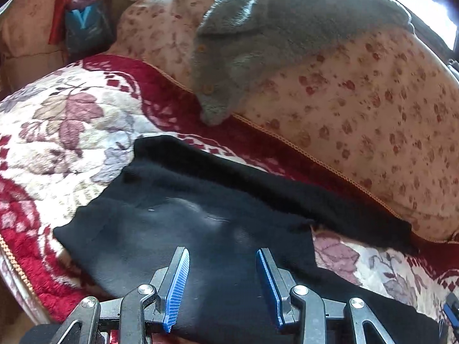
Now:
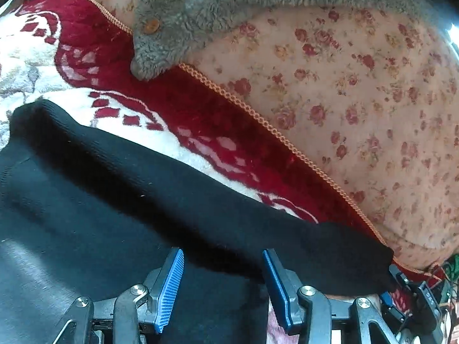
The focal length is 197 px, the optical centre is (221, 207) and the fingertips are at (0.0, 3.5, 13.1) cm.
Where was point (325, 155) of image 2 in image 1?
[335, 159]
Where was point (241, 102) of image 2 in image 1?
[276, 134]
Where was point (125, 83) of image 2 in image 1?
[199, 129]
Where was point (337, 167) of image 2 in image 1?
[346, 165]
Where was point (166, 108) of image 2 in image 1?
[231, 143]
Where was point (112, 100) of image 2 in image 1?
[195, 139]
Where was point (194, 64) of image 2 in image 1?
[242, 113]
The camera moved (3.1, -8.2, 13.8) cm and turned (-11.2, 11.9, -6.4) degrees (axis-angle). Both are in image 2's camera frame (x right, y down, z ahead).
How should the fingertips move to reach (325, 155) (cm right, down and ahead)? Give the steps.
Same point in image 1: (335, 159)
Lens distortion: too large to triangulate
Depth by eye ≈ 26.1 cm
Right of the camera ≈ 15.7 cm
Down from the camera ≈ -7.8 cm
Offset = (right, down, depth) - fingertips = (15.7, -7.8, 26.1) - (0.0, 3.5, 13.1) = (15.7, -11.3, 13.0) cm
If I closed now, would that point be between the fingertips? no
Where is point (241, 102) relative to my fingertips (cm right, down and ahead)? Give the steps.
Same point in image 1: (276, 134)
Lens distortion: too large to triangulate
Depth by eye ≈ 24.3 cm
Right of the camera ≈ 2.8 cm
Down from the camera ≈ -14.5 cm
Offset = (right, down, depth) - fingertips = (2.8, -14.5, 24.3) - (0.0, 3.5, 13.1) = (2.8, -18.0, 11.2) cm
If I closed now, would that point be between the fingertips? no
